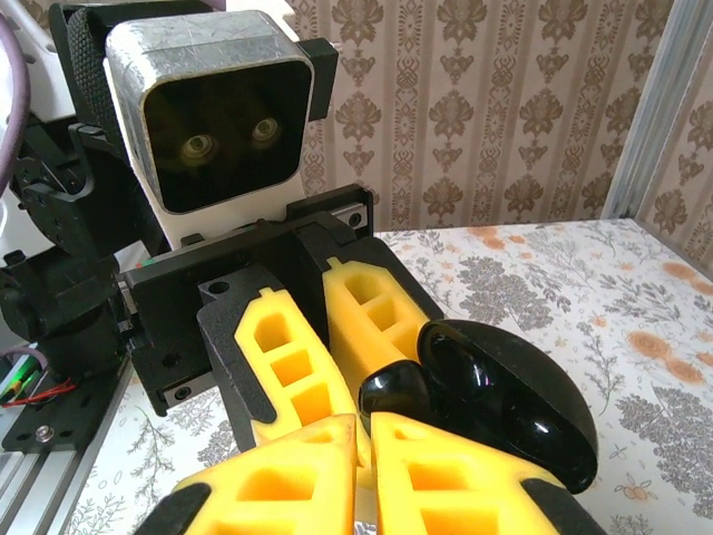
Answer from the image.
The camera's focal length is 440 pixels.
If I'm looking into the lens and want the earbud seen at (403, 390) moved next to the open lid seen at (524, 407), do I move it to my left or right?
left
Turn the picture a quarter turn counterclockwise: would the open lid seen at (524, 407) be below or above the earbud seen at (403, 390)?
above
